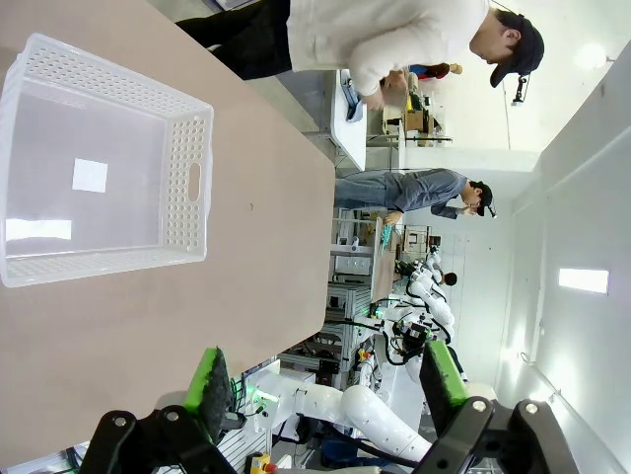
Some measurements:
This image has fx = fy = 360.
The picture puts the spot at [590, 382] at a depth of 85.4 inches.
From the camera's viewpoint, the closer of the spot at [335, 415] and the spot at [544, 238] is the spot at [335, 415].
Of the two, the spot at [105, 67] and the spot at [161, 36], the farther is the spot at [161, 36].
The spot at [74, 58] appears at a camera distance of 9.8 inches.
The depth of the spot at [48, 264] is 11.0 inches.
